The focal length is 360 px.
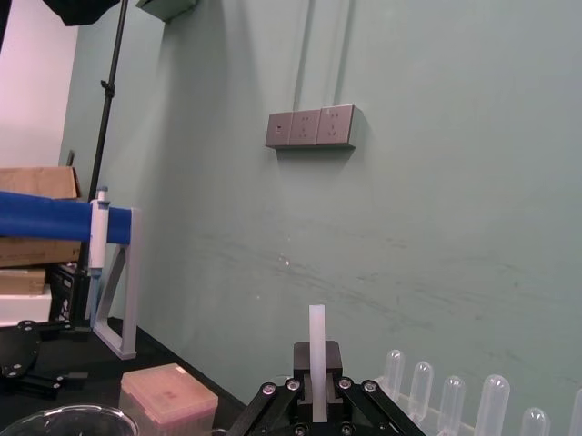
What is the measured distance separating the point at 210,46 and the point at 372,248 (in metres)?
0.954

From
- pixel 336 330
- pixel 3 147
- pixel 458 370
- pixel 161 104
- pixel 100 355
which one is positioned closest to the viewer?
pixel 458 370

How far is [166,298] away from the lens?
1.283m

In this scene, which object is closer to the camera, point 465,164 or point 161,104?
point 465,164

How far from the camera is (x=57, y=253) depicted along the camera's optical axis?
170.8 centimetres

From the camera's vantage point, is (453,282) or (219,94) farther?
(219,94)

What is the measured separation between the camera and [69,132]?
2292 millimetres

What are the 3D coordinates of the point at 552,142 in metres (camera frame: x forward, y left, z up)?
(0.558, -0.406, 0.129)

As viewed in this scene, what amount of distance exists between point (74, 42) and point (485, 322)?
2.824 meters

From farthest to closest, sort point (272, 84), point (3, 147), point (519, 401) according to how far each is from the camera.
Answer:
point (3, 147), point (272, 84), point (519, 401)

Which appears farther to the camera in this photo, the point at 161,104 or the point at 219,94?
the point at 161,104

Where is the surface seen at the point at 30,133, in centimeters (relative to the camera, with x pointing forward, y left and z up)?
(224.6, 167.3, 57.0)

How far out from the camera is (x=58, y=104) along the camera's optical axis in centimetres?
232.5

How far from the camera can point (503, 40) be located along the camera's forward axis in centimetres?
62.1

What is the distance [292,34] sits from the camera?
3.216 feet

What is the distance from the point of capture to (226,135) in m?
1.132

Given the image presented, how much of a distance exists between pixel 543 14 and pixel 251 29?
0.793 m

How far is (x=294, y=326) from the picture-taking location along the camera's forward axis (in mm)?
875

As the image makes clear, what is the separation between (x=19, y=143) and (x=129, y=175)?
1191 mm

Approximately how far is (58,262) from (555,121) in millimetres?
1974

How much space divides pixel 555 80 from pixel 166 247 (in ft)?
3.948

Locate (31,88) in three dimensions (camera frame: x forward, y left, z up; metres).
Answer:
(2.212, 1.641, 0.845)

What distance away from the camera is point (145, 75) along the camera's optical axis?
1.589m
